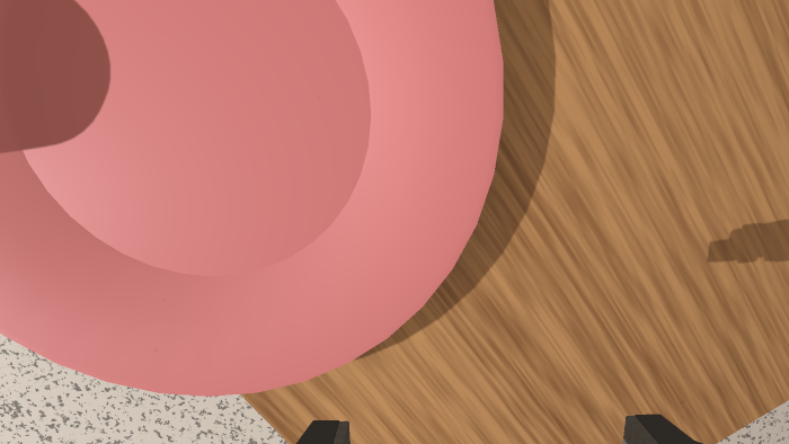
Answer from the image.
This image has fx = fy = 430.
right of the claw: the plate @ (214,174)? (Y/N)
N
Move the jaws to point at the surface at (768,88): how far each way?
0.136 m right / 0.091 m up
Tell me the up/down offset of the plate @ (214,174) relative to the end effector's line of sight in the wrist image.
0.055 m up
remaining fingertip advance to the surface at (768,88)?
0.109 m
Approach-axis distance from fingertips to the plate @ (214,174), please.
0.094 m
Sideways move to line up with the surface at (640,334), please.
0.095 m right
How far ahead of your fingertips is the surface at (640,334), counting only the way the gripper faces?
0.110 m
